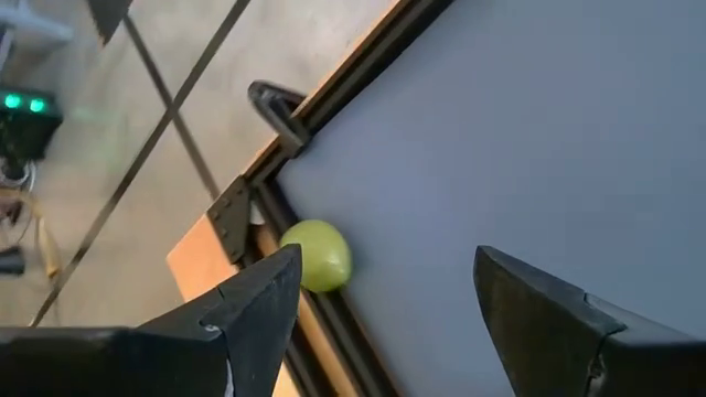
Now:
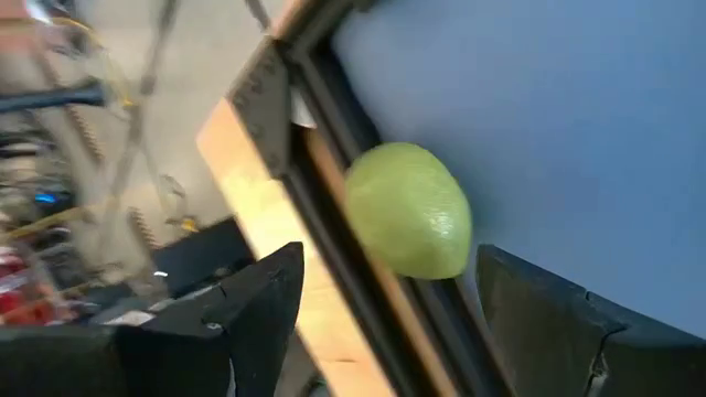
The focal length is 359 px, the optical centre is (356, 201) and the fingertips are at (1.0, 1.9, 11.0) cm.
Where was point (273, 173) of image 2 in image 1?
[232, 259]
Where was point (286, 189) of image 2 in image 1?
[240, 268]
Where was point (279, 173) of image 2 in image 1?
[238, 257]
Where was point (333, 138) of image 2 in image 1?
[275, 226]
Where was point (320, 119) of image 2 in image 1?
[267, 217]
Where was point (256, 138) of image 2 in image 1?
[223, 239]
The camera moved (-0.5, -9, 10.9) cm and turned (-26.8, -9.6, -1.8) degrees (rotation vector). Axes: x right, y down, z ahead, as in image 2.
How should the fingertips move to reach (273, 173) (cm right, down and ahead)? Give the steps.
In image 1: (232, 259)
Lens distortion: small
Corrected for the turn = (232, 259) rotated by (26.8, 9.6, 1.8) degrees = (295, 85)
Disparity in y = 85 - 173 = -88 px
Pixels from centre = 85 - 201 = -116 px
Depth = (focal length * move down - pixels from centre * move ahead) / disparity = (359 * (-9) - (-116) * 10.9) / (-88) = (-3231 - (-1264.4)) / (-88) = -1966.6 / (-88) = 22.3 cm
Right of the camera = (x - centre x) * depth / focal length = (273 - 356) * 22.3 / 359 = -5.2 cm
Down from the camera = (y - centre y) * depth / focal length = (173 - 201) * 22.3 / 359 = -1.7 cm
From the fingertips = (right, down, depth) - fingertips = (-5.2, -1.7, 22.3) - (1.0, 1.9, 11.0) = (-6.2, -3.6, 11.3) cm
Would closing now pinch that exact spot? no
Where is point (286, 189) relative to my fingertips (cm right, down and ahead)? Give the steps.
In image 1: (240, 268)
Lens distortion: small
Corrected for the turn = (240, 268) rotated by (26.8, 9.6, 1.8) degrees = (303, 94)
Disparity in y = 94 - 189 = -95 px
Pixels from centre = 94 - 201 = -107 px
Depth = (focal length * move down - pixels from centre * move ahead) / disparity = (359 * (-9) - (-107) * 10.9) / (-95) = (-3231 - (-1166.3)) / (-95) = -2064.7 / (-95) = 21.7 cm
Right of the camera = (x - centre x) * depth / focal length = (286 - 356) * 21.7 / 359 = -4.2 cm
Down from the camera = (y - centre y) * depth / focal length = (189 - 201) * 21.7 / 359 = -0.7 cm
From the fingertips = (right, down, depth) - fingertips = (-4.2, -0.7, 21.7) - (1.0, 1.9, 11.0) = (-5.2, -2.6, 10.7) cm
Would closing now pinch that exact spot? no
